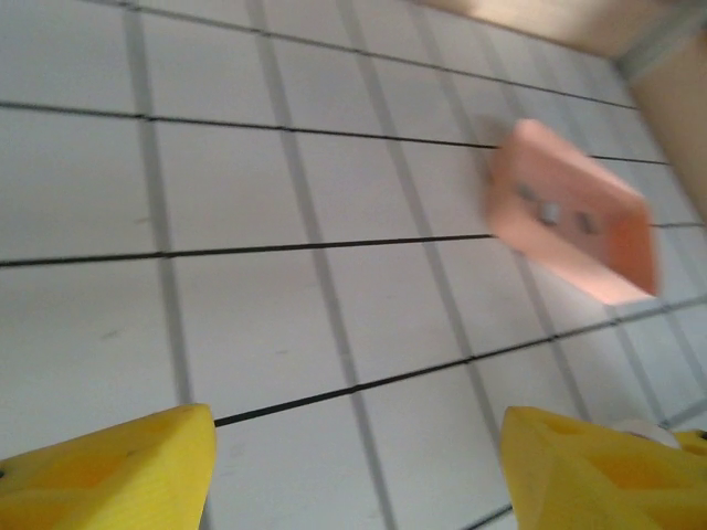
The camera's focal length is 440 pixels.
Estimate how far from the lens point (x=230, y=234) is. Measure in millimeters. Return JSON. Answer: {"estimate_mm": 280}
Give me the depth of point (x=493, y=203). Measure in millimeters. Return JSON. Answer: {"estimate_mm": 394}
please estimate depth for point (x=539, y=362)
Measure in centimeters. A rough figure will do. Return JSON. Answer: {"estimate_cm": 36}
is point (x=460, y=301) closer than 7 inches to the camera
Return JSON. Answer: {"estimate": false}
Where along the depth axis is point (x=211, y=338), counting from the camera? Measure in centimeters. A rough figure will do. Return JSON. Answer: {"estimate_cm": 25}
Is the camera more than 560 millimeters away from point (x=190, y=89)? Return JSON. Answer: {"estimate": false}
